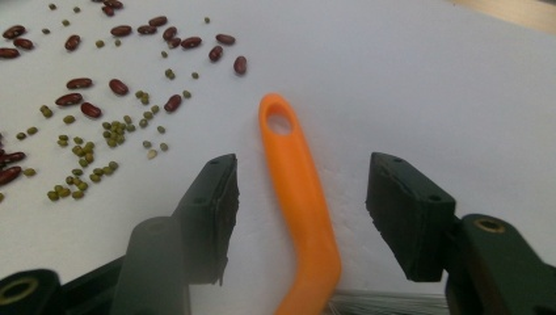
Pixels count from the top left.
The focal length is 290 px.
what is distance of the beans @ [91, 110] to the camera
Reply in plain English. It's roughly 18.2 centimetres from the lens.
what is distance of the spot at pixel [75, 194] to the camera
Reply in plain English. It's roughly 15.1 centimetres from the lens.
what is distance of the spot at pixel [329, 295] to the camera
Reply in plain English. It's roughly 12.2 centimetres from the lens.
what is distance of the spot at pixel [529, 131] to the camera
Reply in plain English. It's roughly 18.0 centimetres from the lens.
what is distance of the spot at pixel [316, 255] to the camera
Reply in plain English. It's roughly 12.9 centimetres from the lens.
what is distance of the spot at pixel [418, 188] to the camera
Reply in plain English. It's roughly 7.4 centimetres from the lens.
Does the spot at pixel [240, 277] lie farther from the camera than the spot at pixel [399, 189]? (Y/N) Y
